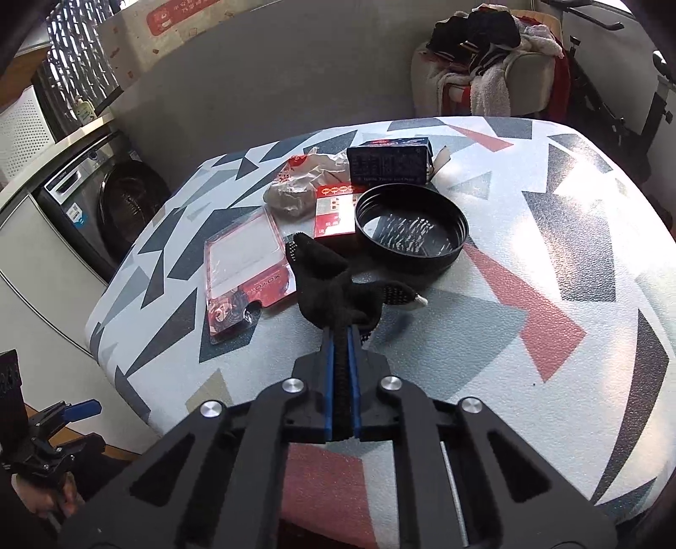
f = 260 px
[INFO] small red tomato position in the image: no small red tomato visible
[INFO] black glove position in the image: <334, 283>
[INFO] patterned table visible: yes
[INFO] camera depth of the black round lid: 21.2 cm
